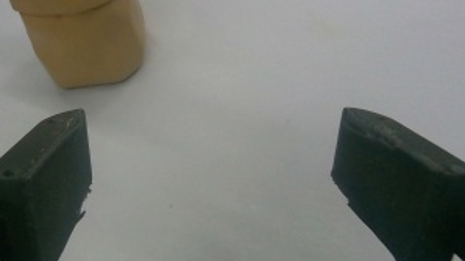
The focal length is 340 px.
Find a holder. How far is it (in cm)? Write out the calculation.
Location: (75, 17)
Edge pixels: (23, 21), (139, 7)
Size in the image = √((139 − 23)² + (21 − 7)²) = 117 px
Real size ≈ 6.7 cm
Distance = focal length × real size ÷ size in the image = 340 × 6.7 ÷ 117 = 19.5 cm
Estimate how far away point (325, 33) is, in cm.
24.1
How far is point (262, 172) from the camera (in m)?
0.174
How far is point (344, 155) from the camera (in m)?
0.094
